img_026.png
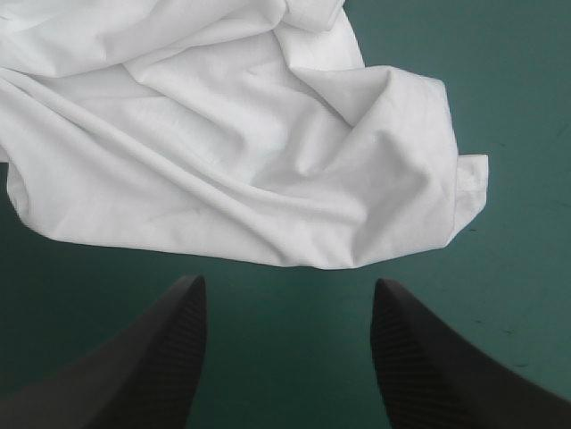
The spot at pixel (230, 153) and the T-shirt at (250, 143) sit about 1.4 cm from each other.
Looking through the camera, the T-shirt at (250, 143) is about 27.4 cm away.
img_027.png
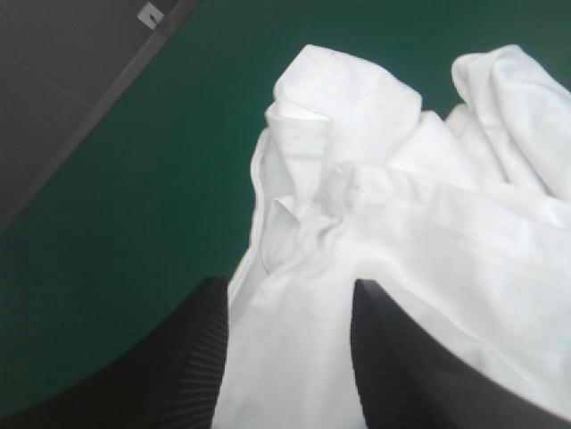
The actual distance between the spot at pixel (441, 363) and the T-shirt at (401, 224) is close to 17.3 cm.
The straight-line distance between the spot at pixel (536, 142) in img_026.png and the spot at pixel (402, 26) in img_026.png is 11.0 cm.
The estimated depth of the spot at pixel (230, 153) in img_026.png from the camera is 27.7 cm.
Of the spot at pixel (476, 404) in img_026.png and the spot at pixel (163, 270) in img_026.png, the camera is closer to the spot at pixel (476, 404) in img_026.png.
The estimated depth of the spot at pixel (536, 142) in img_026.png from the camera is 27.5 cm.
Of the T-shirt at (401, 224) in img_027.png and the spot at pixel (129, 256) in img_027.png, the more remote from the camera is the spot at pixel (129, 256) in img_027.png.
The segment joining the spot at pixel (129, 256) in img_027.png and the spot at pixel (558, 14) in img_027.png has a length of 36.5 cm.
